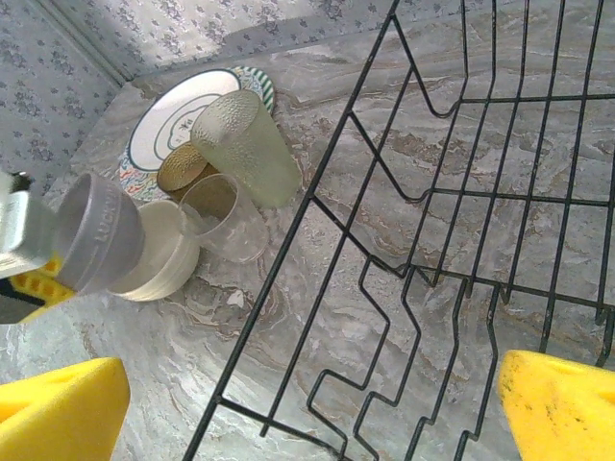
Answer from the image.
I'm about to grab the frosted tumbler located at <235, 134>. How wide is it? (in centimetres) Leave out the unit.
6.5
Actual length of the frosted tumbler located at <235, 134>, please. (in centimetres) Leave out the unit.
12.7
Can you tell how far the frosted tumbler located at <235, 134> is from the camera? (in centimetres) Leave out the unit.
33.6
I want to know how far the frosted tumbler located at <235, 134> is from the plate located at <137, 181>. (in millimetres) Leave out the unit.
283
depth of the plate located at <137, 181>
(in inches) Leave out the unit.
21.6
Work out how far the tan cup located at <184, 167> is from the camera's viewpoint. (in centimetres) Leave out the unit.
42.7
